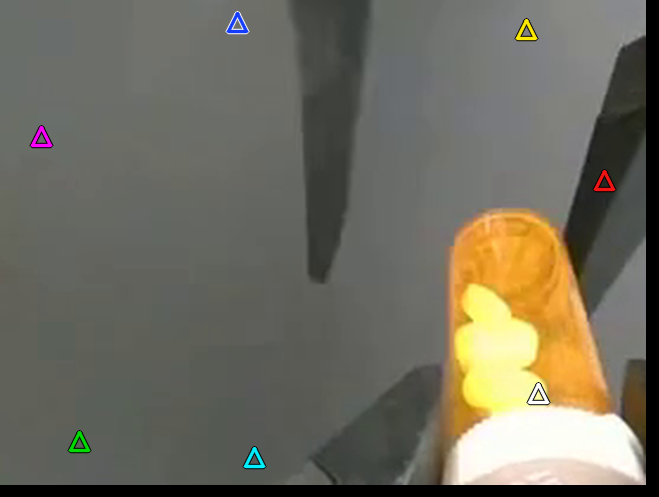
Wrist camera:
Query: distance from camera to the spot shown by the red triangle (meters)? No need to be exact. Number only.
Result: 0.15
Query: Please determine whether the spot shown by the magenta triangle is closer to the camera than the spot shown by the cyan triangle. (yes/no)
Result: no
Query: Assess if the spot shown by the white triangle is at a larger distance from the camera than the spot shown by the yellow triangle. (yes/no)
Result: no
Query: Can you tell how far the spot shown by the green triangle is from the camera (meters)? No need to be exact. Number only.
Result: 0.24
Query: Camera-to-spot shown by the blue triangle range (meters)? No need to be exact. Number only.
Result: 0.34
